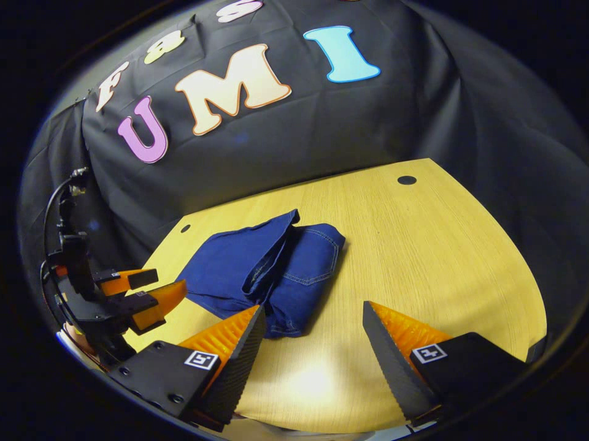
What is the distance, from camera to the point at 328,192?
573 mm

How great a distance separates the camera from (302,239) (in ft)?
1.16

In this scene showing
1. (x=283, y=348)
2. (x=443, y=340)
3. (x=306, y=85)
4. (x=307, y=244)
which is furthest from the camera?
(x=306, y=85)

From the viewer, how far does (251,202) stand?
71.4cm

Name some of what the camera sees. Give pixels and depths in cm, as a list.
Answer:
- table [440,257]: 25.7 cm
- jeans [265,269]: 30.4 cm

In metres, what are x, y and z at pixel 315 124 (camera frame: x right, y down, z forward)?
(0.059, -0.339, 0.543)

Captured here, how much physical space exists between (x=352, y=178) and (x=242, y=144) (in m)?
0.39

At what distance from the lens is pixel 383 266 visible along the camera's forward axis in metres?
0.30

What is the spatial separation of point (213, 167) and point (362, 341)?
29.19 inches

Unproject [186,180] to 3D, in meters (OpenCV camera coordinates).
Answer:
(-0.455, -0.188, 0.724)

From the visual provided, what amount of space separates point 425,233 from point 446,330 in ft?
0.69

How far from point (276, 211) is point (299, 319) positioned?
0.39m

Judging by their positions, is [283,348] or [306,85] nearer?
[283,348]

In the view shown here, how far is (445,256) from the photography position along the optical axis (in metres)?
0.25

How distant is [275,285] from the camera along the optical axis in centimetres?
30.0

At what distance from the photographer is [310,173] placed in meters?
0.66

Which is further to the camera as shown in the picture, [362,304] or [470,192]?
[470,192]

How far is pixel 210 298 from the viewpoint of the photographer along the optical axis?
1.166ft
